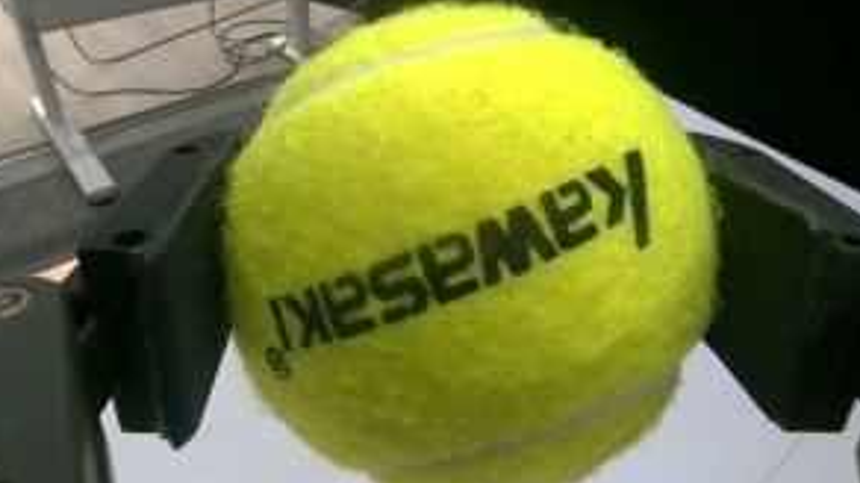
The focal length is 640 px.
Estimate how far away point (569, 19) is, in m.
1.567
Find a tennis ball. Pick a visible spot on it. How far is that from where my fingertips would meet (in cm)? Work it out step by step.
Where the fingertips would meet: pixel (443, 202), depth ≈ 10.8 cm
Tennis ball: pixel (469, 210), depth ≈ 5.7 cm
Forward = object depth − fingertip depth = 5.7 − 10.8 = -5.1 cm
Right of the fingertips ≈ 0.0 cm
Down from the fingertips ≈ 0.3 cm
Distance = √(forward² + right² + down²) = √((-5.1)² + 0.0² + 0.3²) = 5.1 cm
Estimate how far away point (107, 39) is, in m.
2.151
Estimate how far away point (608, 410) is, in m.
0.063
